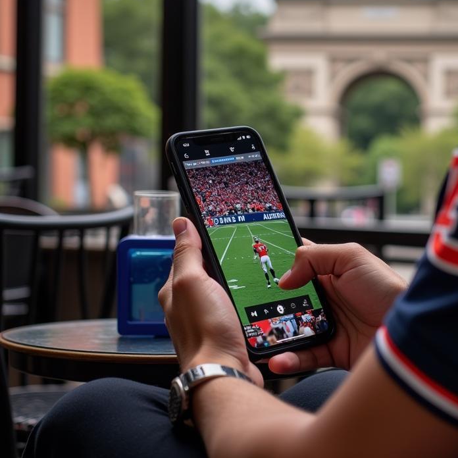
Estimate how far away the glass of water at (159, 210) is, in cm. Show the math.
Opposite edges: (134, 213), (179, 213)
Actual span ≈ 9.1 cm
Apparent span = 179 − 134 = 45 px
Focal length ≈ 820 px
Depth = focal length × actual span ÷ apparent span = 820 × 9.1 ÷ 45 = 165.8 cm
